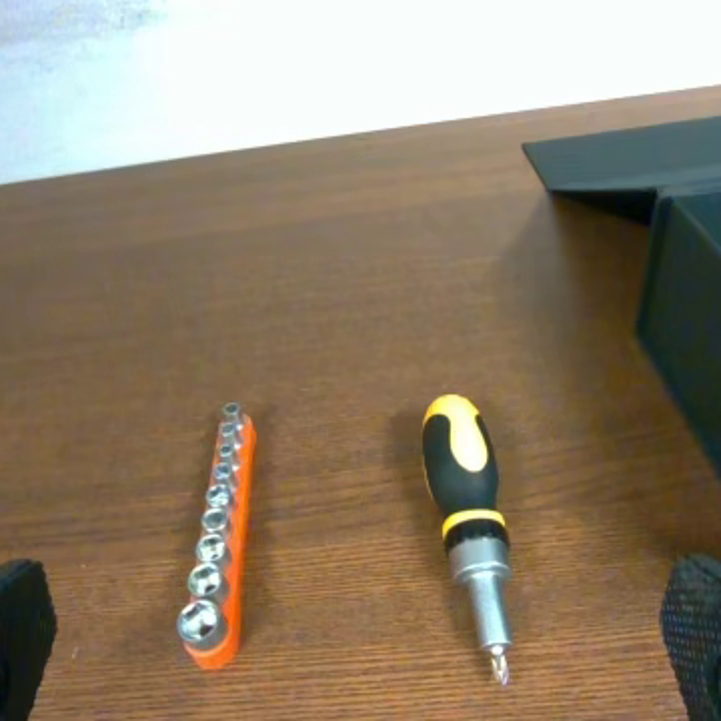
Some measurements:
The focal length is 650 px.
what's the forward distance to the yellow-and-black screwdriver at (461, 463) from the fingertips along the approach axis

146 millimeters along the approach axis.

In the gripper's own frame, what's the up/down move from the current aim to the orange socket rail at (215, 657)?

Estimate: 128 millimeters down.

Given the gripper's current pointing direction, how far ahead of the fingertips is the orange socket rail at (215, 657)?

Approx. 93 millimeters.

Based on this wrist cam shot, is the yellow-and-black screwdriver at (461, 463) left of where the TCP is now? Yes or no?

No.

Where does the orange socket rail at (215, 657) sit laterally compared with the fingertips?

53 millimeters left, more or less.

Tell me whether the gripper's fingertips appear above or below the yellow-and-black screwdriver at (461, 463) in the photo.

The gripper's fingertips appear below the yellow-and-black screwdriver at (461, 463) in the photo.

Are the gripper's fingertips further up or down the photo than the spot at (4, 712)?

The gripper's fingertips are further up in the photo.

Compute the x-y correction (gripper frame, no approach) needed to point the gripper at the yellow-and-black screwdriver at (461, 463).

It's 41 millimeters right and 79 millimeters down.

